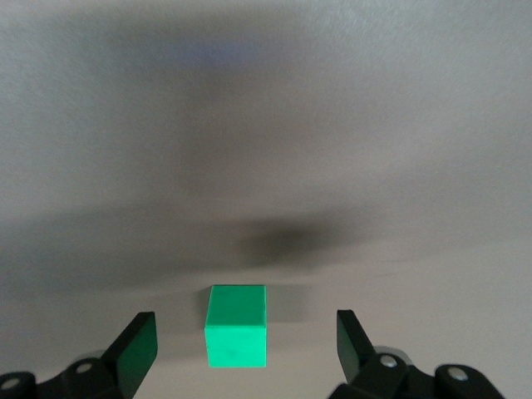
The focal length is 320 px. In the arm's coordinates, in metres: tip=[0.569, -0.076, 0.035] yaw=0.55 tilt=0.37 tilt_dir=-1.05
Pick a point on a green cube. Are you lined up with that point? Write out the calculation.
Green cube: pixel (237, 326)
Spot straight below the gripper: (250, 264)
Offset right in the image ≈ -0.007 m
Offset up in the image ≈ -0.019 m
Image right, in the arm's axes = (cos(yaw), sin(yaw)) = (cos(0.55), sin(0.55)) = (0.853, 0.523)
Image up, in the arm's axes = (-sin(yaw), cos(yaw)) = (-0.523, 0.853)
Move = offset right * image right + offset up * image up = -0.007 * (0.853, 0.523) + (-0.019) * (-0.523, 0.853) = (0.004, -0.020) m
Target = tip + move = (0.569, -0.076) + (0.004, -0.020) = (0.573, -0.096) m
Length of the move = sqrt(0.004^2 + (-0.020)^2) = 0.02040 m
Lined up (within 0.02 m)? 0.02040 >= 0.02, so no
